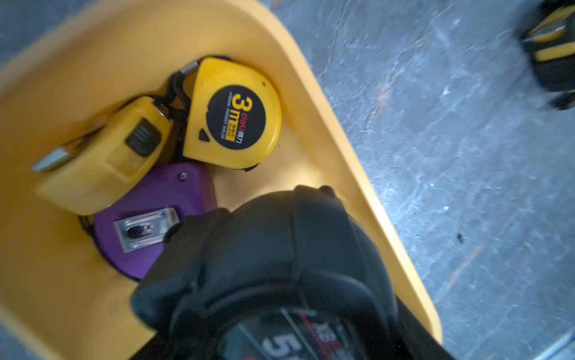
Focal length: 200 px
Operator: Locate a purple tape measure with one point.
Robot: (155, 211)
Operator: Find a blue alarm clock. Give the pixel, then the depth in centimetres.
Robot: No blue alarm clock in view, so I can't say.
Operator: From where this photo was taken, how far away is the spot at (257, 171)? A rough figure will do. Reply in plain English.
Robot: Close to 15 cm.
